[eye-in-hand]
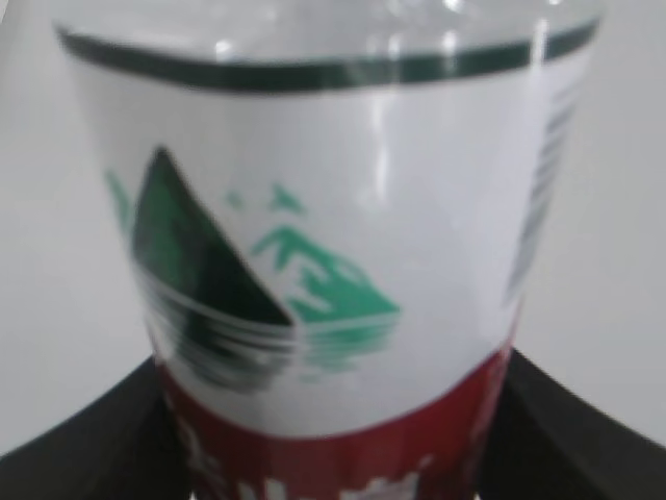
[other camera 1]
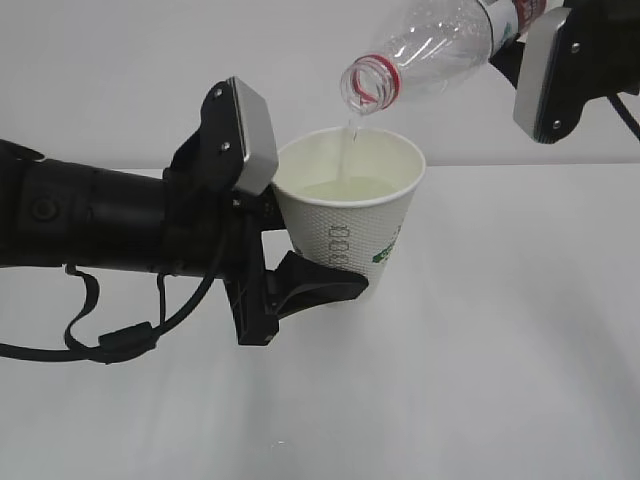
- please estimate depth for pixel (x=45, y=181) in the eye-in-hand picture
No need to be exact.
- ~38 cm
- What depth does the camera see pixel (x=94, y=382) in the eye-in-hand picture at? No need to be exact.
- ~33 cm
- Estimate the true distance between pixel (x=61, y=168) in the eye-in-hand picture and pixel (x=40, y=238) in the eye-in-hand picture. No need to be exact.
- ~5 cm
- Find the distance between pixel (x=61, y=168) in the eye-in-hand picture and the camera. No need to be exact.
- ~38 cm
